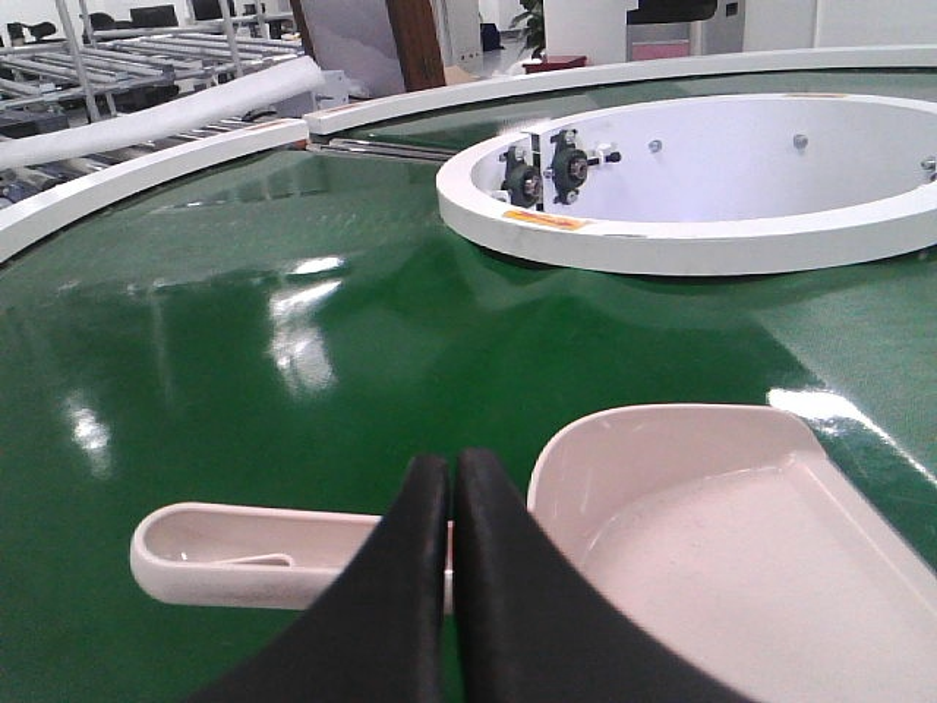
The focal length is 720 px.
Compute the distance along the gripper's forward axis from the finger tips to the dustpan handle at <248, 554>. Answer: 3.4 inches
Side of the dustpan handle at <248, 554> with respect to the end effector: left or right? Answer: left
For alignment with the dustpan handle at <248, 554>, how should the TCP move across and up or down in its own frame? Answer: 2.5 inches to the left, then 3.2 inches down
